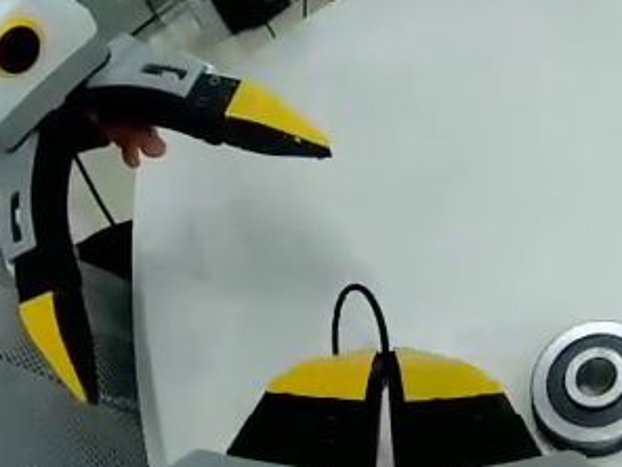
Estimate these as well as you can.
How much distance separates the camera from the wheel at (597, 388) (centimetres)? approximately 10.8 cm
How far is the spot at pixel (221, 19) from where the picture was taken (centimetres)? approximately 338.3 cm
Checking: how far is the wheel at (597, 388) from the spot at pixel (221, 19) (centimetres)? approximately 383.5 cm
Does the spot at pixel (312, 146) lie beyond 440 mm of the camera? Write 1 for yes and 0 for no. 0
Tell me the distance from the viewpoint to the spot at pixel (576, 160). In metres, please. approximately 0.183 m
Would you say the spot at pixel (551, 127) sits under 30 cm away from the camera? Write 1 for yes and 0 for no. 1
